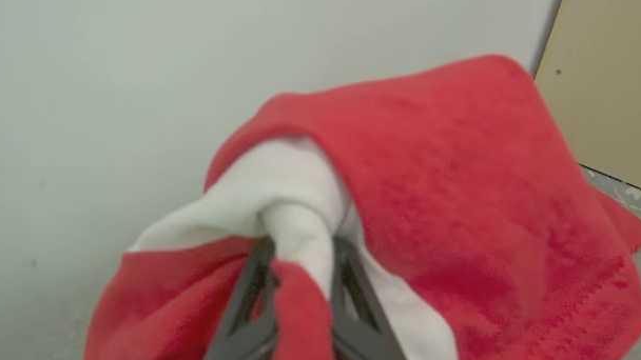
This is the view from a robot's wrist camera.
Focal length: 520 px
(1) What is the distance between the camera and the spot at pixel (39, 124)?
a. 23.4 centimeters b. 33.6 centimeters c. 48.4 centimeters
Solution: c. 48.4 centimeters
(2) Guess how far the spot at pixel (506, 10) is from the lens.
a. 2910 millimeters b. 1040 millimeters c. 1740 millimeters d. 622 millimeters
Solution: b. 1040 millimeters
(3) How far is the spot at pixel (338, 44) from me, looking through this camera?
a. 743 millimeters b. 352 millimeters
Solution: a. 743 millimeters
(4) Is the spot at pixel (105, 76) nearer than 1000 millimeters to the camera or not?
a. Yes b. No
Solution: a. Yes
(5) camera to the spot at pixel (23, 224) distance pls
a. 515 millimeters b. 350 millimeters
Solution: a. 515 millimeters
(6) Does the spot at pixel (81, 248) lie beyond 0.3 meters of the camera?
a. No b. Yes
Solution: b. Yes
